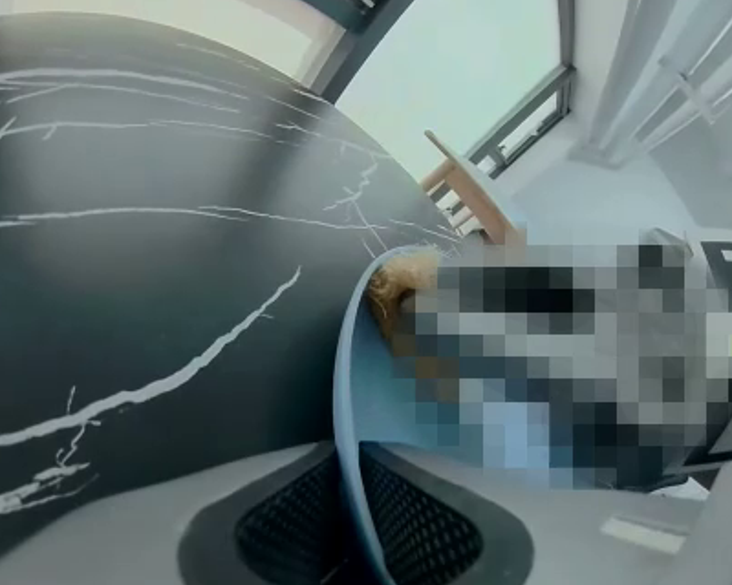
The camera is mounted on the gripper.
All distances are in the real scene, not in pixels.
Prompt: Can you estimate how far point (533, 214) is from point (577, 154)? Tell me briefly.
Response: Around 0.888 meters, point to point.

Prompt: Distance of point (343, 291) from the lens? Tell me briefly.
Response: 0.169 meters.

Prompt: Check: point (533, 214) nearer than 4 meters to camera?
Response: yes

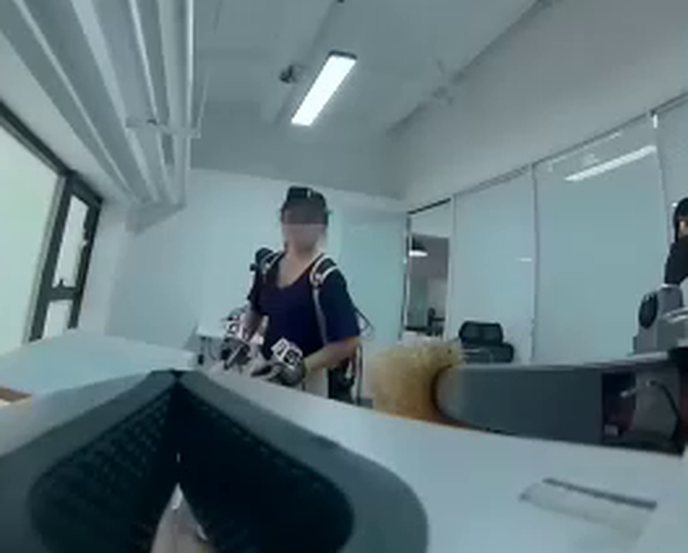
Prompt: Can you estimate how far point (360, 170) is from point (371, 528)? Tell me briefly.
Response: Around 5.522 meters, point to point.

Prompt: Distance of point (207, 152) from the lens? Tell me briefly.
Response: 4.495 meters.

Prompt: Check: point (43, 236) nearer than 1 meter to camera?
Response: no

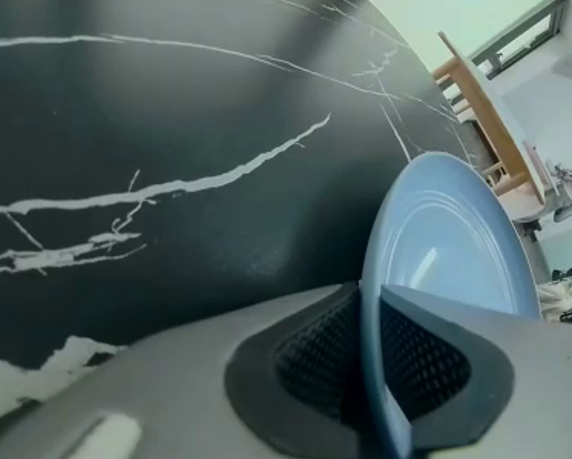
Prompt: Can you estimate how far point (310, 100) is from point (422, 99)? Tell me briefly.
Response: Around 0.210 meters, point to point.

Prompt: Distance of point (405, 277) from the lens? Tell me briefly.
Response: 0.131 meters.

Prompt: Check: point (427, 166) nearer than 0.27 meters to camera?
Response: yes

